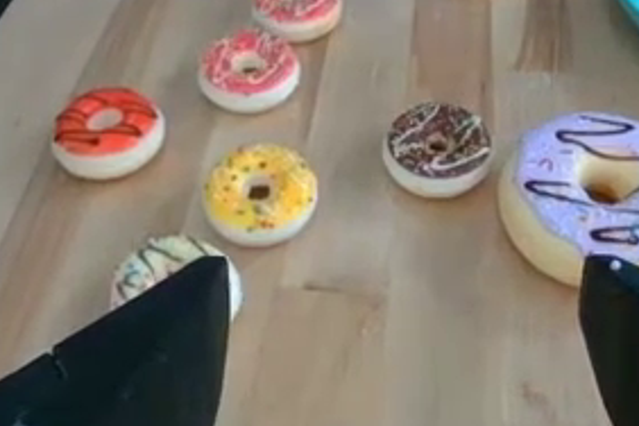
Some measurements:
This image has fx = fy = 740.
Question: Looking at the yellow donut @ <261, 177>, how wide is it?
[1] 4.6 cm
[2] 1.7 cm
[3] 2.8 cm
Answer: 1

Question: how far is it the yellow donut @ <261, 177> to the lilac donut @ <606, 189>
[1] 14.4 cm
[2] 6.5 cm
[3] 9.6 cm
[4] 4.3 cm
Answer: 1

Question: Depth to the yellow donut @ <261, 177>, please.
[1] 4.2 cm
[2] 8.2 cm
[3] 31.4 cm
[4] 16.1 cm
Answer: 3

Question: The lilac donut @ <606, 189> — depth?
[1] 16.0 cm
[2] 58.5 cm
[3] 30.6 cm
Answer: 3

